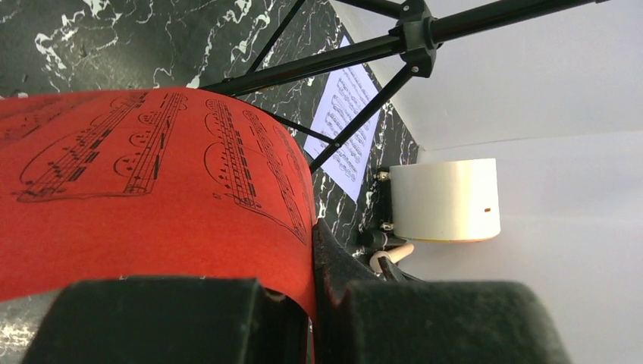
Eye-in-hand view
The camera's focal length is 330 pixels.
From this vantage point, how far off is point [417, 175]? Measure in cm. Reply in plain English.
In this image, the depth of point [417, 175] is roughly 72.0 cm.
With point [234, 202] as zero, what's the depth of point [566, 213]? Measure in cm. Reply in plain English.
The range offset of point [566, 213] beyond point [234, 202] is 69.2 cm.
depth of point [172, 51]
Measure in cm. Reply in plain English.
Point [172, 51] lies at roughly 38.6 cm from the camera.
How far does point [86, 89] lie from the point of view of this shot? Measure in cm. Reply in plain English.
In camera coordinates, point [86, 89] has a depth of 31.4 cm.
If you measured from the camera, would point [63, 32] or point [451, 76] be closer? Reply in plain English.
For point [63, 32] versus point [451, 76], closer to the camera is point [63, 32].
